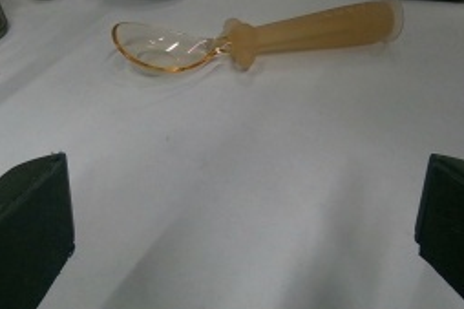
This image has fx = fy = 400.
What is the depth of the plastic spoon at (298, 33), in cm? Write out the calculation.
Actual size ≈ 12.8 cm
Edge pixels: (121, 51), (401, 24)
Size in the image = √((401 - 121)² + (51 - 24)²) = 281 px
Distance from the camera = focal length · actual size / size in the image = 400 · 12.8 / 281 = 18.2 cm
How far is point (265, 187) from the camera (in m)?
0.14
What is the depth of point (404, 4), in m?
0.21
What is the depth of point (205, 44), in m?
0.17
